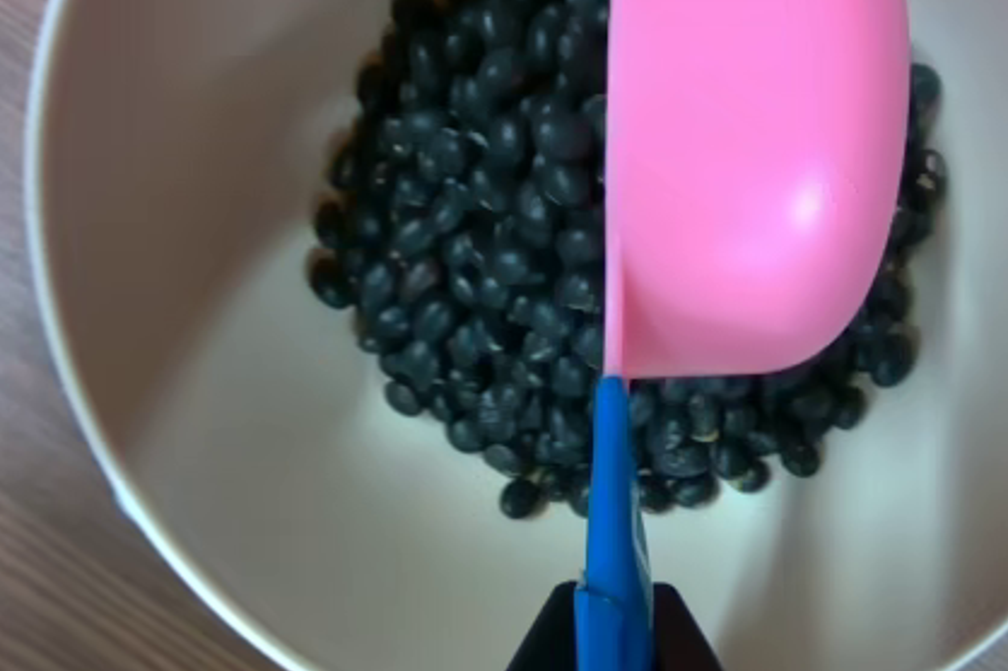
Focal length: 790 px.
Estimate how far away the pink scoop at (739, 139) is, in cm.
9.9
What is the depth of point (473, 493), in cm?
17.5
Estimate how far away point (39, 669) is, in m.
0.254
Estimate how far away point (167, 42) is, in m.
0.122
